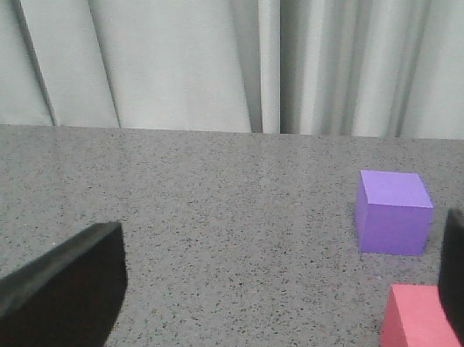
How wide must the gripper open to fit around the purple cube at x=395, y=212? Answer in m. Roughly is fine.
0.08 meters.

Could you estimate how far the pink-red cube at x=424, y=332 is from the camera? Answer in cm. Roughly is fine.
28 centimeters.

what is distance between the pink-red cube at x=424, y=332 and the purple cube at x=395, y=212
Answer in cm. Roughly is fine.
14 centimeters.

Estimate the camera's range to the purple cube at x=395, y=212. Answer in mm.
401 millimeters.

